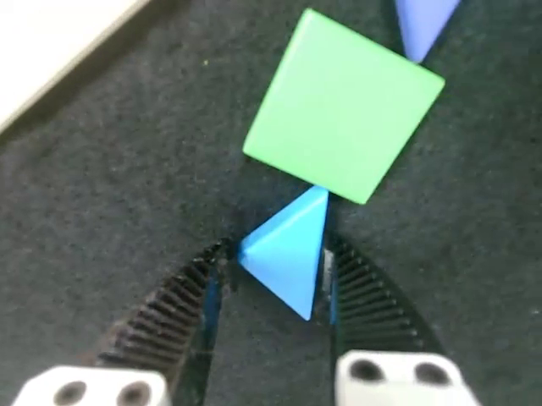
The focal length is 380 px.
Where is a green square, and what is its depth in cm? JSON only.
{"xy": [342, 106], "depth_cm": 9.4}
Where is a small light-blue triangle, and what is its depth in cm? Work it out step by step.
Pixel: (288, 263)
Endpoints: (242, 242), (320, 254)
Size in pixels = √((320 − 242)² + (254 − 242)²) = 79 px
Physical size ≈ 2.5 cm
Depth = focal length × physical size ÷ size in pixels = 380 × 2.5 ÷ 79 = 12.0 cm
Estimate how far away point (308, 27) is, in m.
0.086
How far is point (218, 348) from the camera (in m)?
0.148
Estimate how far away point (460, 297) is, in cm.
13.1
